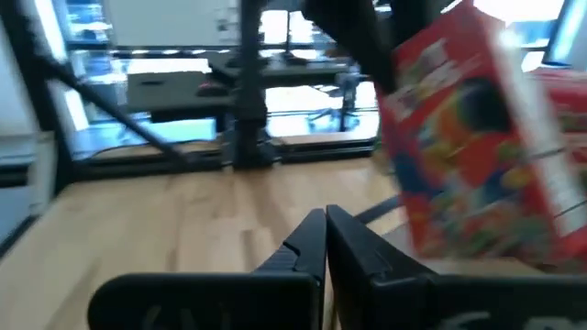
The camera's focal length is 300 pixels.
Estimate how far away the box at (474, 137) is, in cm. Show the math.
Physical size ~ 13.3 cm
Edge pixels: (439, 17), (509, 255)
Size in pixels = sqrt((509 - 439)**2 + (255 - 17)**2) = 248 px
Depth = focal length * physical size / size in pixels = 300 * 13.3 / 248 = 16.1 cm
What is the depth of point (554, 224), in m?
0.14
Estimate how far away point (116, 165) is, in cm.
63.4
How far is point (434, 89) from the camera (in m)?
0.17
